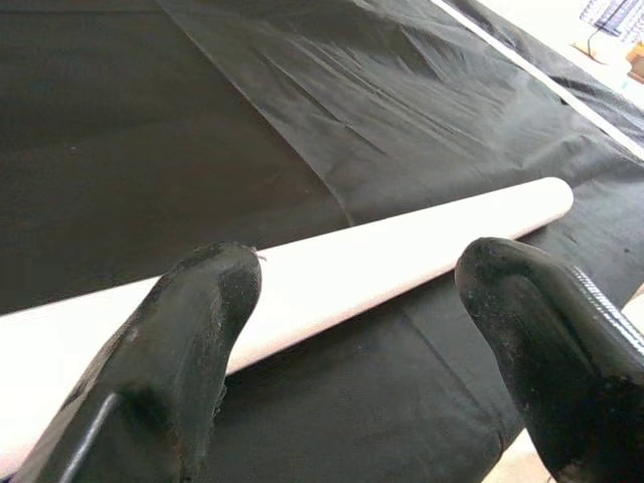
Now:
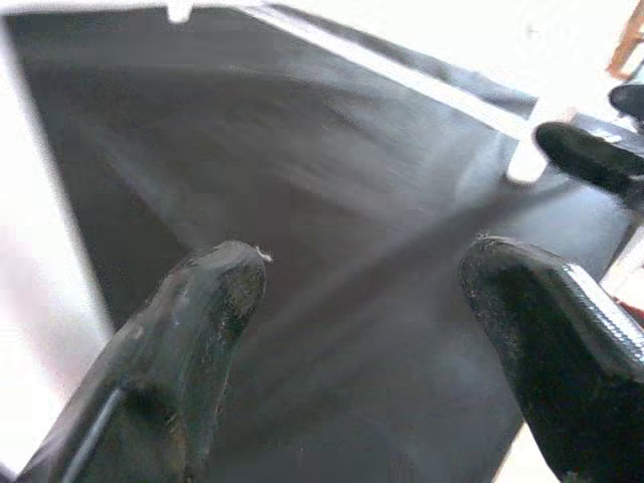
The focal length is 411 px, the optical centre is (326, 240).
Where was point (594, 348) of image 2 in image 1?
on the gripper
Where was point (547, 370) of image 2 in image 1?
on the gripper
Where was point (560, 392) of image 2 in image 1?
on the gripper
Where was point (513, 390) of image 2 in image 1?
on the gripper
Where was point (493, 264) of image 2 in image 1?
on the gripper
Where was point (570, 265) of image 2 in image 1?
on the gripper
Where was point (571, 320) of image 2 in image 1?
on the gripper
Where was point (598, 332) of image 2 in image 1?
on the gripper
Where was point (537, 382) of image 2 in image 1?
on the gripper
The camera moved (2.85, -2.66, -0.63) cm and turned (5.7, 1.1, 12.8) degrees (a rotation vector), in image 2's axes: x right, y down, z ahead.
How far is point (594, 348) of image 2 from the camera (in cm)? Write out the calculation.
In image 1: it moves with the camera, so can't triangulate
Depth by eye: about 6.0 cm
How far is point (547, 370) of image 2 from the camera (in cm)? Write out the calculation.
In image 1: it moves with the camera, so can't triangulate
Depth by eye: about 6.9 cm
